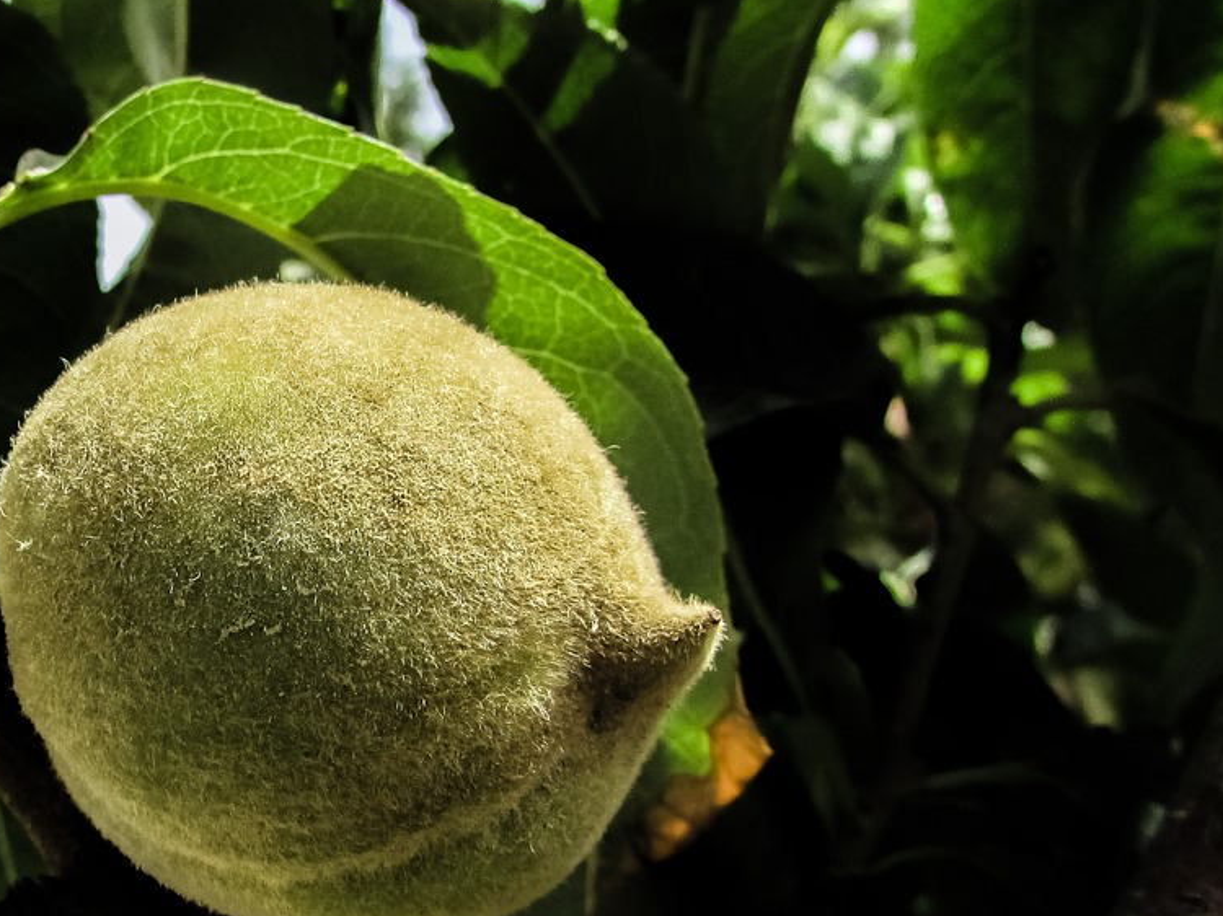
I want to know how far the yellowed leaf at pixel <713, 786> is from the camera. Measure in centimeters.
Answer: 16.7 cm
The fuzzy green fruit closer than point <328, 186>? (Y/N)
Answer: Y
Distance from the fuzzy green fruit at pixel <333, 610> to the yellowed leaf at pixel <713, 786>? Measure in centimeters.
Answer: 5.5 cm
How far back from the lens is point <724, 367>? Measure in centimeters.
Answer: 19.9 cm
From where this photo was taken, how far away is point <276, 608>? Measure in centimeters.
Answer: 12.4 cm
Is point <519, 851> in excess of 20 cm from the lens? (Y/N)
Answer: N
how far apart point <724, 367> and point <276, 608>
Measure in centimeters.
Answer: 8.8 cm
